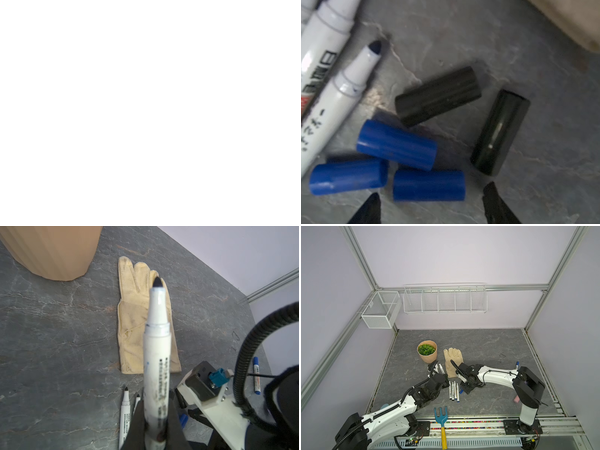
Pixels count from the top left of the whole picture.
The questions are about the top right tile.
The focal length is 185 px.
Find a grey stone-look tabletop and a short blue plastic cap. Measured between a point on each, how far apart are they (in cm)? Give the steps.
Grey stone-look tabletop: pixel (567, 167), depth ≈ 9.4 cm
Short blue plastic cap: pixel (428, 185), depth ≈ 8.6 cm
Gap in the image plane ≈ 7.0 cm
Depth gap = 9.4 − 8.6 = 0.8 cm
Total distance = √(gap in the image plane² + depth gap²) = √(7.0² + 0.8²) = 7.0 cm
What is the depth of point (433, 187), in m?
0.086
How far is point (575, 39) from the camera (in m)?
0.074
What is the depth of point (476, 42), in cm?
7.7
